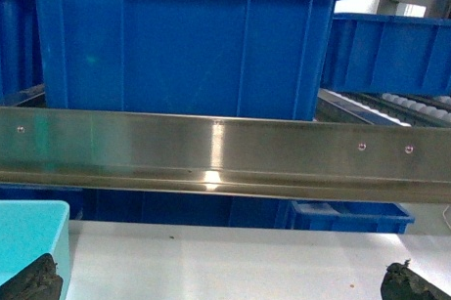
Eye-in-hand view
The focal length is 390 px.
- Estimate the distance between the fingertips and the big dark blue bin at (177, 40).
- 38.5cm
